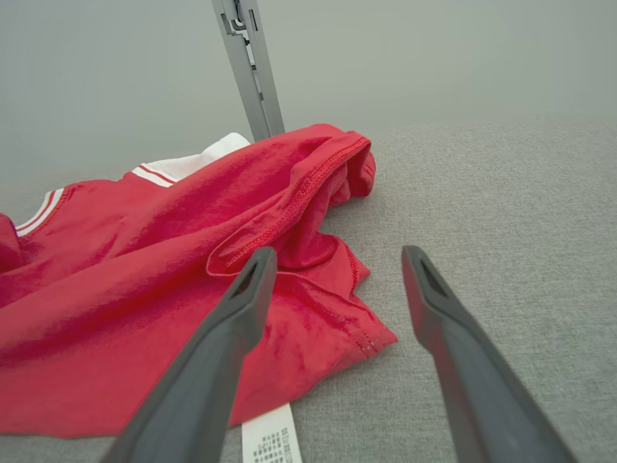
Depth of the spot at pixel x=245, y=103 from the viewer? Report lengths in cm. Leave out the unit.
67.9
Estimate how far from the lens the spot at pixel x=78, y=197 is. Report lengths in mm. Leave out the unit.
329
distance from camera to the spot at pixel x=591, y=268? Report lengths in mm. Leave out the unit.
175
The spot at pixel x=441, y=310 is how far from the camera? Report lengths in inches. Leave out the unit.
3.1
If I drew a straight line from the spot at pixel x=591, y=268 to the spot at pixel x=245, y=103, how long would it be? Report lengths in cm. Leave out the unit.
65.4
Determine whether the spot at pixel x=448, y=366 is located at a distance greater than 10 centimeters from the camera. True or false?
False.
